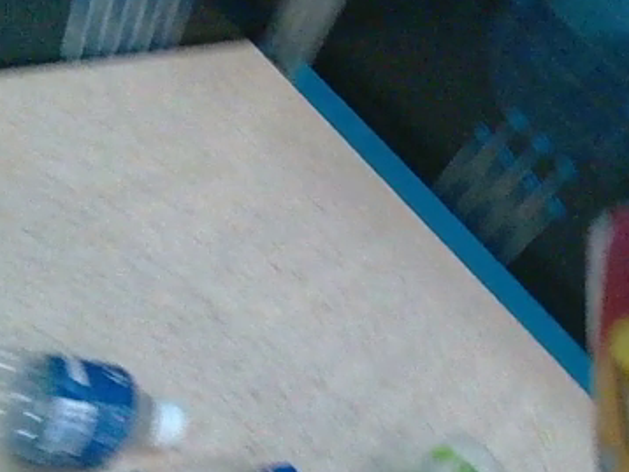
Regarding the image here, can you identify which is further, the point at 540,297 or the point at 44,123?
the point at 540,297

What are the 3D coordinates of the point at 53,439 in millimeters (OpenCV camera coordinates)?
(-136, 107, 367)

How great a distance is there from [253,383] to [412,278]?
22.5cm

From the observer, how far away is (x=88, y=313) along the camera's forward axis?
0.487 m

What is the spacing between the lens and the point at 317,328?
569 mm

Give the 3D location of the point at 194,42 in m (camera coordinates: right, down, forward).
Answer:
(-0.124, -0.202, 0.757)

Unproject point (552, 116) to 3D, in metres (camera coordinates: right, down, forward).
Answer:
(0.243, -0.122, 0.683)

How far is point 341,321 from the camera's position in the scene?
586mm

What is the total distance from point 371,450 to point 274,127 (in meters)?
0.361

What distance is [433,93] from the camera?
0.765 meters

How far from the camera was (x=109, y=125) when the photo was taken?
0.621m

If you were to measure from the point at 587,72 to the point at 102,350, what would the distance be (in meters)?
0.500

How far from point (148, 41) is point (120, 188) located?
0.654 feet

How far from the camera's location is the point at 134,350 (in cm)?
48.3

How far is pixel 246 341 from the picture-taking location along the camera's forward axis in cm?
53.0

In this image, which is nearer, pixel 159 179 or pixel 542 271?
pixel 159 179

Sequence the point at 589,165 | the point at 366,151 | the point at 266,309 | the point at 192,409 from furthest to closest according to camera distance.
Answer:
the point at 366,151, the point at 589,165, the point at 266,309, the point at 192,409

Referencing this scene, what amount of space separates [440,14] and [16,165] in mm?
440

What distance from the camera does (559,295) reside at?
731 millimetres

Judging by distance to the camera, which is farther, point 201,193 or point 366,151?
point 366,151

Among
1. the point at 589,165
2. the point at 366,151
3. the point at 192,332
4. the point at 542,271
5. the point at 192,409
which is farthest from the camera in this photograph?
the point at 366,151

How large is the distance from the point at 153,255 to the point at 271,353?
0.118 metres

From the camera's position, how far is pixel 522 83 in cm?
69.3
